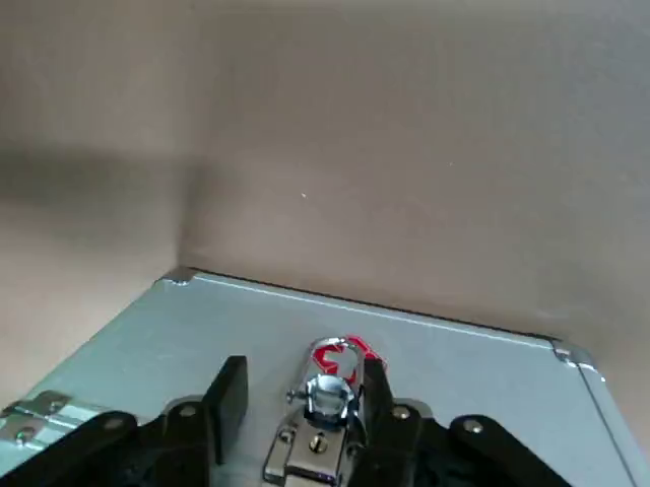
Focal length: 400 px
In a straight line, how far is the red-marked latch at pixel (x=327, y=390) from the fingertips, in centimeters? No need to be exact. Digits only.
1
